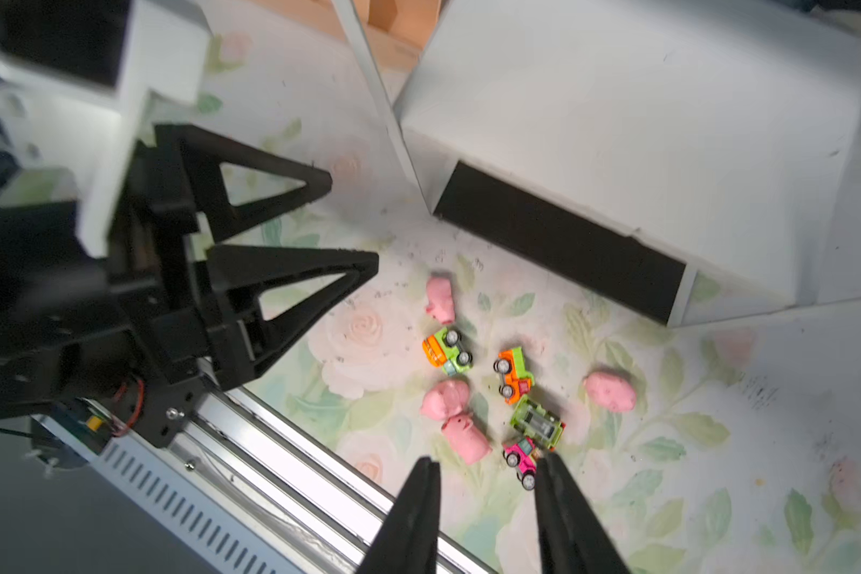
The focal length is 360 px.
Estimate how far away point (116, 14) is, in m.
0.116
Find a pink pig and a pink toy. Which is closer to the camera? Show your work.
Pink pig: at (439, 287), depth ≈ 39.6 cm
Pink toy: at (468, 442), depth ≈ 34.7 cm
Comparison: 34.7 < 39.6
Closer to the camera: pink toy
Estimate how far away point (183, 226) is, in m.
0.164
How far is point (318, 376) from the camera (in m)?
0.385
